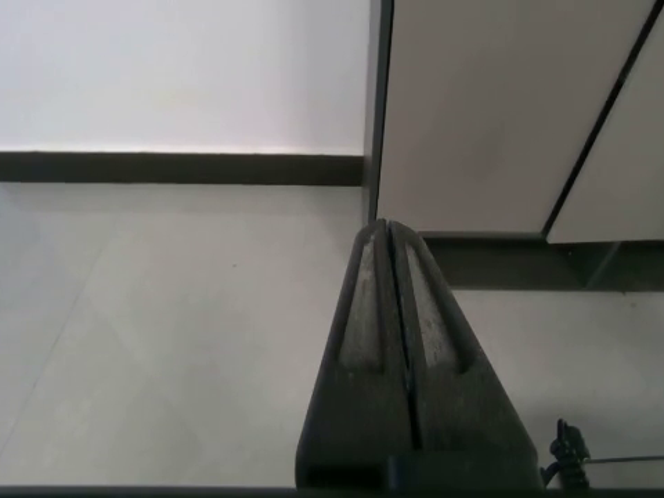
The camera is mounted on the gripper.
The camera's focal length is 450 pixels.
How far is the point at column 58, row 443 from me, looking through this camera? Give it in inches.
About 20.0 inches
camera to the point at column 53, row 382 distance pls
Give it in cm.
About 55.4 centimeters
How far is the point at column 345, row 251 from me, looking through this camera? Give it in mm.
About 696 millimeters
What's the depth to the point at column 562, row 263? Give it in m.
About 0.664 meters
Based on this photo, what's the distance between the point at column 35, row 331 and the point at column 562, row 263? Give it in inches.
About 29.2 inches
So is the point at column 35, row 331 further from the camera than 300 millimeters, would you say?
Yes
